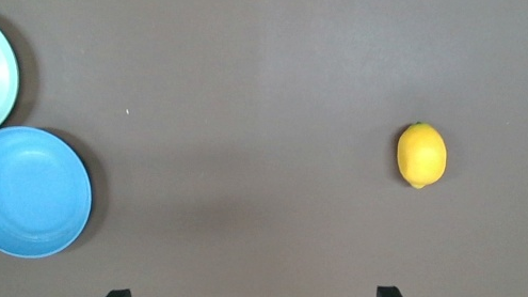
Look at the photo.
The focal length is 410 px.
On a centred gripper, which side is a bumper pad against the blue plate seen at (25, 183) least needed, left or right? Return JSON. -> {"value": "right"}
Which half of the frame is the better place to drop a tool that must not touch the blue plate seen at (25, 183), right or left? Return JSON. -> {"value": "right"}
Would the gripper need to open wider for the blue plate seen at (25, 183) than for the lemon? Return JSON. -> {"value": "yes"}
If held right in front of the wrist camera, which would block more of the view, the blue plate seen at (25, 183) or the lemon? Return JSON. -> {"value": "the blue plate"}
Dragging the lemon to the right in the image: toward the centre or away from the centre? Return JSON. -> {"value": "away from the centre"}
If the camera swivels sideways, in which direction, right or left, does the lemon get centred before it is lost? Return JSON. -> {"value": "right"}
